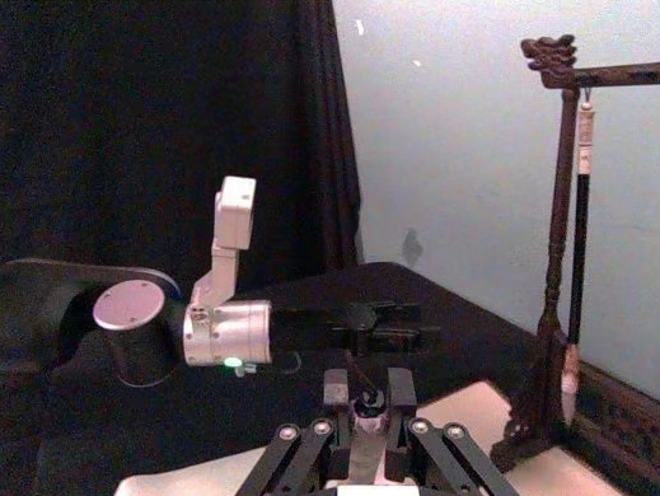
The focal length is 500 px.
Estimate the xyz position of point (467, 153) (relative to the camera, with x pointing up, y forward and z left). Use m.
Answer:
(0.140, 0.728, -0.203)

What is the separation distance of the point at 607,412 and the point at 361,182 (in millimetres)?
734

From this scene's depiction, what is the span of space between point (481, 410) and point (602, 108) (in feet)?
1.132

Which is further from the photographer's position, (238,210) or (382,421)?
(238,210)

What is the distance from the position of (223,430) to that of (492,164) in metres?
0.482

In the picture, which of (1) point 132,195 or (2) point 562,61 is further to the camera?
(1) point 132,195

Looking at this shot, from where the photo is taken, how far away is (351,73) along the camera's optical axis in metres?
0.992

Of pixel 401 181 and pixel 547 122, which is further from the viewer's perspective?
pixel 401 181

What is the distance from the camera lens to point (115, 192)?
926 mm

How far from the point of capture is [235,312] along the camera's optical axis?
444 mm

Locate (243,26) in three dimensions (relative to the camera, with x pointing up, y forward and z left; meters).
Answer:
(0.429, 0.951, 0.167)

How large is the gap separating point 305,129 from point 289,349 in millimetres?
690

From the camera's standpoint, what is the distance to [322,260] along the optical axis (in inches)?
44.59

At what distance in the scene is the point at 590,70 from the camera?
0.339 metres

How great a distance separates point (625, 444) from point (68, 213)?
89.4cm

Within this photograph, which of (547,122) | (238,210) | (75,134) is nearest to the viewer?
(238,210)

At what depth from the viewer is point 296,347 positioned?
450mm

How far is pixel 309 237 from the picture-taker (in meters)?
1.113

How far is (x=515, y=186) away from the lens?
65.4cm

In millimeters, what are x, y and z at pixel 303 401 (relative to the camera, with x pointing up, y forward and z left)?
(-175, 583, 30)

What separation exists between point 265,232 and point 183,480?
0.647 m

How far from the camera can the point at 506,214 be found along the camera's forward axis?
0.681 m

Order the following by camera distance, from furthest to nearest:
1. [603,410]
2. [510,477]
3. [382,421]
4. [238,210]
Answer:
[510,477], [603,410], [238,210], [382,421]
